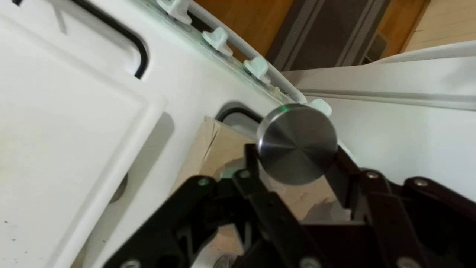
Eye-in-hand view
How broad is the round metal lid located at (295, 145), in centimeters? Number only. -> 4.4
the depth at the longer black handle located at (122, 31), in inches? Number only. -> 11.5
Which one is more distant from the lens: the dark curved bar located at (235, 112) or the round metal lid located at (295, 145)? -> dark curved bar
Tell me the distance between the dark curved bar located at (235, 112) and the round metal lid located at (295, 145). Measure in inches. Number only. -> 8.0
